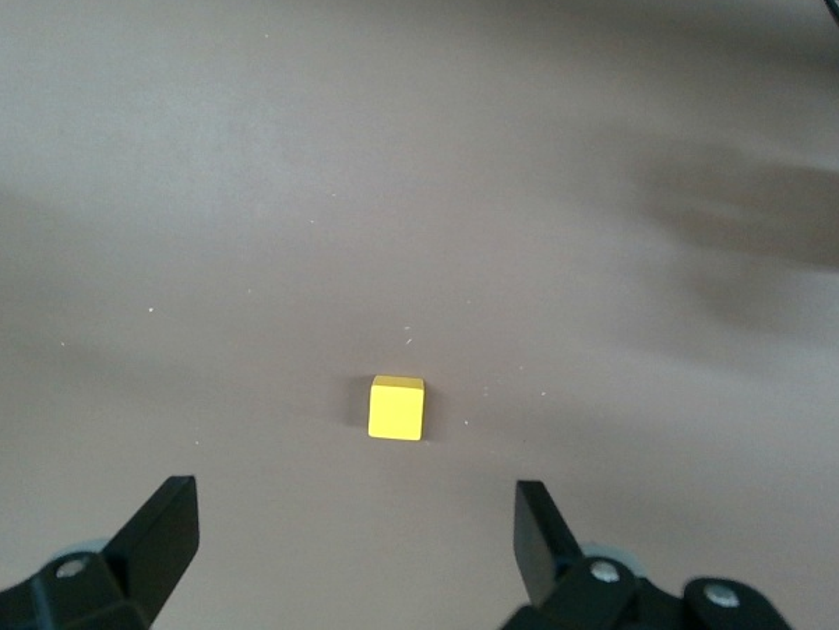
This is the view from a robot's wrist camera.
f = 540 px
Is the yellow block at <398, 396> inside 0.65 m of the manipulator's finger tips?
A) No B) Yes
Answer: B) Yes
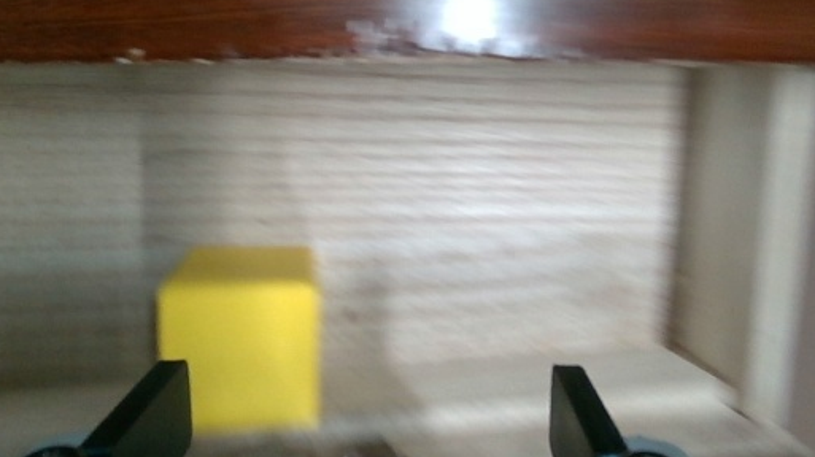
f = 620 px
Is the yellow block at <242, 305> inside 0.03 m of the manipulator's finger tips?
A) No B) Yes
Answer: A) No
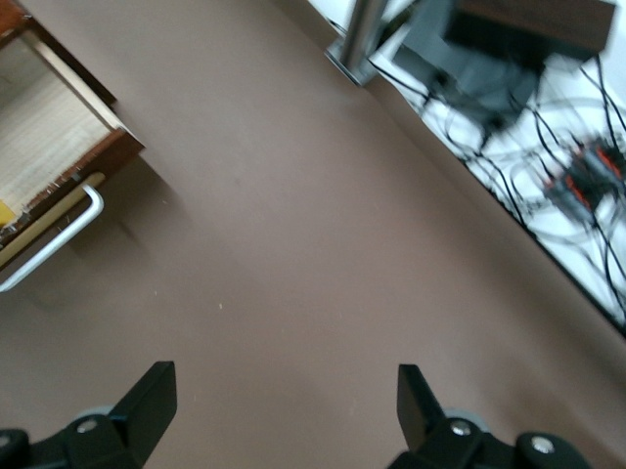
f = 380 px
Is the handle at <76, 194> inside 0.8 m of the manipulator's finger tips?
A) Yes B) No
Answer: A) Yes
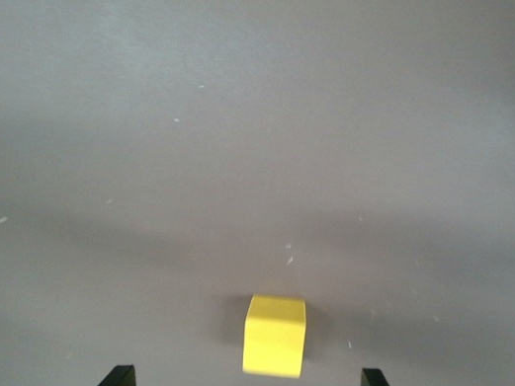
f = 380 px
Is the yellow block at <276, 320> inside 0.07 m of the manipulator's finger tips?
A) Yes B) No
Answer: B) No
